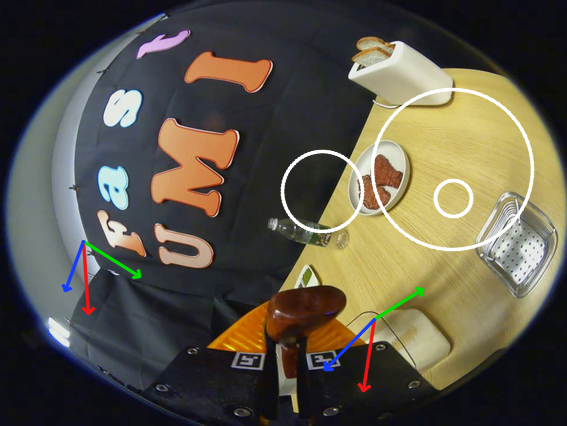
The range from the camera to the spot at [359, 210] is 45.4 centimetres.
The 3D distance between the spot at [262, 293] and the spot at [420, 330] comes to 109.9 centimetres.
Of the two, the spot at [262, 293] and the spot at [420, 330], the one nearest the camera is the spot at [420, 330].
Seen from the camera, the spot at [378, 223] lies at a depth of 39.8 centimetres.
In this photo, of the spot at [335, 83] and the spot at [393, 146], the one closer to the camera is the spot at [393, 146].
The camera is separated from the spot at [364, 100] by 52.8 centimetres.
